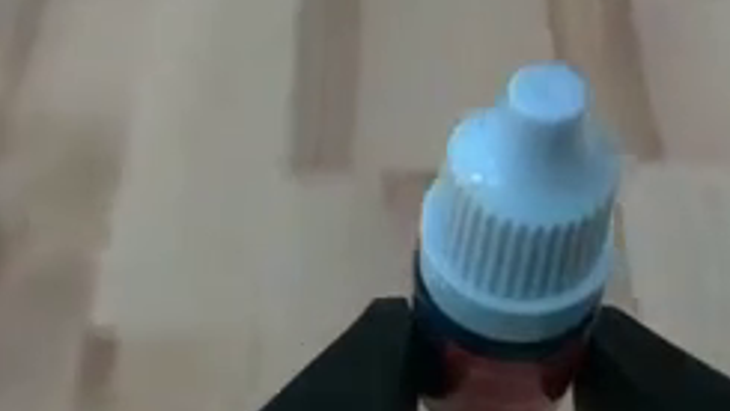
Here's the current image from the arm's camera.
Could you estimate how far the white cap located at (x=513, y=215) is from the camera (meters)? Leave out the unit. 0.077
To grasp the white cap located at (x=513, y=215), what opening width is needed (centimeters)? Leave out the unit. 1.6
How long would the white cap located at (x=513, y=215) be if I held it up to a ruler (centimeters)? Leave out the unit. 2.4
